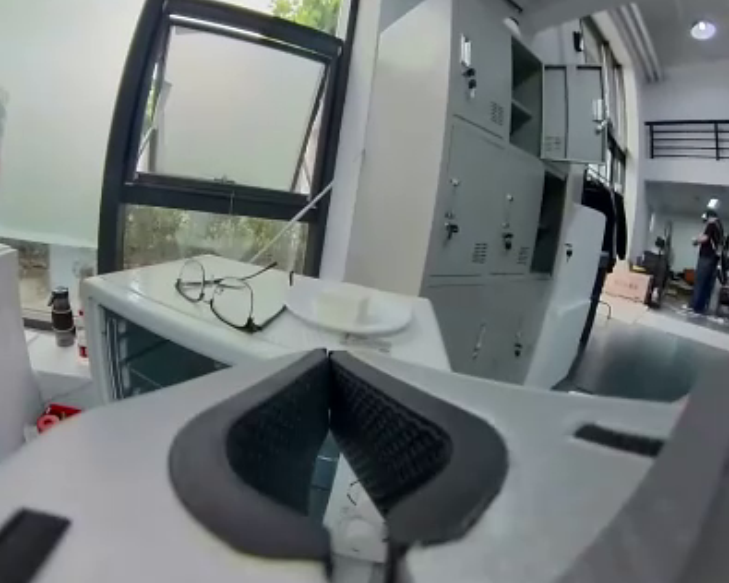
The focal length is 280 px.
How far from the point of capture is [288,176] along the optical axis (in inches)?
54.77

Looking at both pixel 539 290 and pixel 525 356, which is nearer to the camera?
pixel 539 290

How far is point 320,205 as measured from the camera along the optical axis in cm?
123.1

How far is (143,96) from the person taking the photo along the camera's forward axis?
68.5 cm

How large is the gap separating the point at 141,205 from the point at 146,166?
0.756ft

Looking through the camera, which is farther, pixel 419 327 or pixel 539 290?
pixel 539 290

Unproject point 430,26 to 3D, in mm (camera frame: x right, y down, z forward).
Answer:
(239, -776, 599)

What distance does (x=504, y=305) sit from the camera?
103.6 cm

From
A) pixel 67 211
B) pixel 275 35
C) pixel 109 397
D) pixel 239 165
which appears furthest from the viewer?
pixel 239 165

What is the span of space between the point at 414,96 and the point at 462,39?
0.226m

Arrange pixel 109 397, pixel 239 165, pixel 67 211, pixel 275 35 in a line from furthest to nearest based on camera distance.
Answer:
pixel 239 165
pixel 275 35
pixel 67 211
pixel 109 397

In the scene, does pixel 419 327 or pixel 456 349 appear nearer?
pixel 419 327

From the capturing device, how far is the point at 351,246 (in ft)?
3.497

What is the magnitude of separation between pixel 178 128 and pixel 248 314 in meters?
1.247

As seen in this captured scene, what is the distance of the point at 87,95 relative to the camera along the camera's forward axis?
578 mm

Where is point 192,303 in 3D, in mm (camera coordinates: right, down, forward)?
(-179, 20, 265)

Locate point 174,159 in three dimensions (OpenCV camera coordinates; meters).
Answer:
(-0.893, -0.583, 1.013)

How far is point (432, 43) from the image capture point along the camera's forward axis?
611 mm

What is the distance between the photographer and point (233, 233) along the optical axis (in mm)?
1189

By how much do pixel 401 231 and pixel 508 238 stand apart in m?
0.385

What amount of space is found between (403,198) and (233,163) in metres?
0.926

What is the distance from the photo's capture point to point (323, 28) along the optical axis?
99.9 cm

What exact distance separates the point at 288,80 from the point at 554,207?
52.25 inches
